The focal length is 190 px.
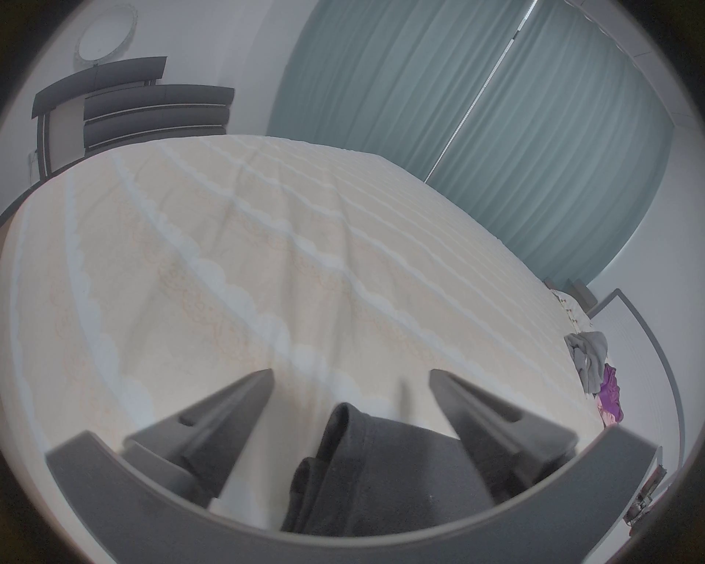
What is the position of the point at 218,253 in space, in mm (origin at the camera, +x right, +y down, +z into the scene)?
(-95, -21, 118)

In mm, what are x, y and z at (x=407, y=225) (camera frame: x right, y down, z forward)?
(94, -95, 307)

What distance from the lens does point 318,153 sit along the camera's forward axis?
1.467 ft

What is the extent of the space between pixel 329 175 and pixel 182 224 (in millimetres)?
277

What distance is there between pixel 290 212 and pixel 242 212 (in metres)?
0.05

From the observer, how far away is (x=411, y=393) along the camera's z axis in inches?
4.35

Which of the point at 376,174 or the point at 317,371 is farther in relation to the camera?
the point at 376,174

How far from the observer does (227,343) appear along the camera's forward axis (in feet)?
0.28

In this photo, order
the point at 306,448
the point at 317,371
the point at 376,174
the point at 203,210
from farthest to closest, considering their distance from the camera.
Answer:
1. the point at 376,174
2. the point at 203,210
3. the point at 317,371
4. the point at 306,448

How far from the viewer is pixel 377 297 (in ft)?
0.52

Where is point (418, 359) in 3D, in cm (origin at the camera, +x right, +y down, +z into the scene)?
(5.0, 5.8, 13.2)

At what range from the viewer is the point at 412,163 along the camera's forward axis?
4.016ft

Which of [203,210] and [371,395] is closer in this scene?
[371,395]

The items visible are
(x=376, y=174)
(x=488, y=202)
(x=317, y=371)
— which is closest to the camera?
(x=317, y=371)

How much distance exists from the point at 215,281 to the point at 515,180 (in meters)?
1.63

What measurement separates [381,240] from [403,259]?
0.04 m

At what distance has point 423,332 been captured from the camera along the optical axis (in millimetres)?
154

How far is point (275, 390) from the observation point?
8.2 cm

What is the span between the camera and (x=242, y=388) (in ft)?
0.23

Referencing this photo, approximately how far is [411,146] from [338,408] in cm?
155.7

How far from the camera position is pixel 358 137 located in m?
1.27

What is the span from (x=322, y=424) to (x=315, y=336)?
4.9 centimetres

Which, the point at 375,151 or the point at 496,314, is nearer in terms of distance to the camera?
the point at 496,314
